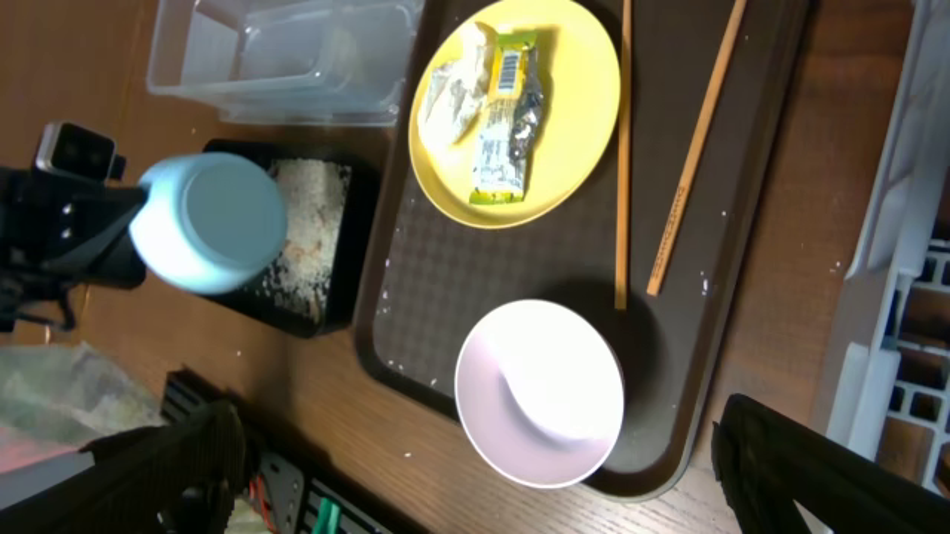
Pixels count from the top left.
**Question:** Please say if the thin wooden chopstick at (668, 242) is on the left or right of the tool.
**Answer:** Going by the photo, right.

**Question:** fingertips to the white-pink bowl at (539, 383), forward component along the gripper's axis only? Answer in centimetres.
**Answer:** About 21.0 cm.

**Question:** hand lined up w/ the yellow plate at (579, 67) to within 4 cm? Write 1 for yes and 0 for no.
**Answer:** 0

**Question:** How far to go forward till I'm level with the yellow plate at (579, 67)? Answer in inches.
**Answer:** About 12.2 in along the axis.

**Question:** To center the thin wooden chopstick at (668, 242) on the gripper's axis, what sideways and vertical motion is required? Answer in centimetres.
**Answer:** Go 12.7 cm to the right and 4.6 cm down.

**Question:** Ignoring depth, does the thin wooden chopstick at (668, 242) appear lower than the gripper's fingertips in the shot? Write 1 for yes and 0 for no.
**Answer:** 0.

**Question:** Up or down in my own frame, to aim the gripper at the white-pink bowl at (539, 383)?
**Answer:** To aim directly at the white-pink bowl at (539, 383), the end effector must shift, in its own frame, down.

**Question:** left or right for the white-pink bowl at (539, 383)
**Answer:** Looks like right.

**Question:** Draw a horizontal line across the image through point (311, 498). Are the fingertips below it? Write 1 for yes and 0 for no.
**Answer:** 0.

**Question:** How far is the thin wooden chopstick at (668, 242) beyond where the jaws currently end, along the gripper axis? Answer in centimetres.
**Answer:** Roughly 22.0 cm.

